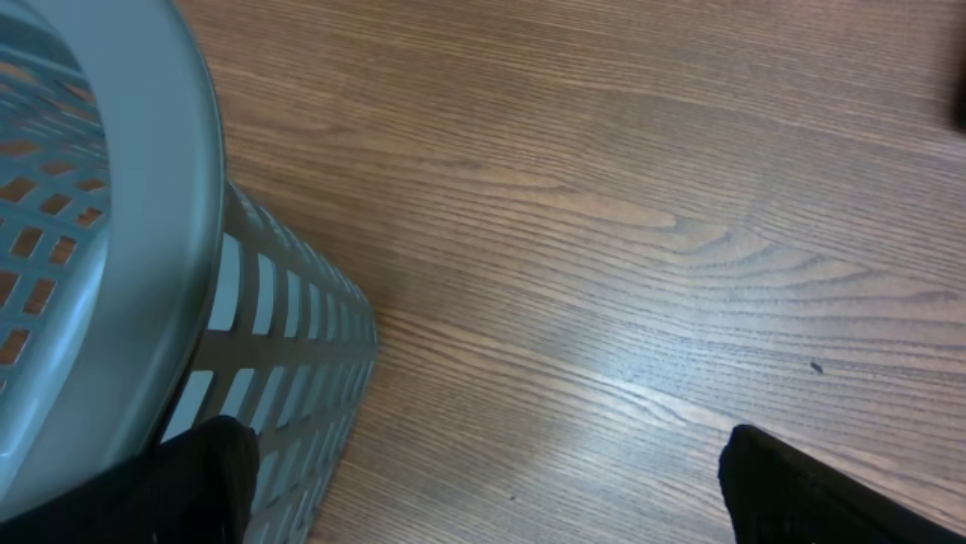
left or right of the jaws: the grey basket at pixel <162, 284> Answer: Left
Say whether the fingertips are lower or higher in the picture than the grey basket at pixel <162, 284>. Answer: Lower
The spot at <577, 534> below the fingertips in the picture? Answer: Yes
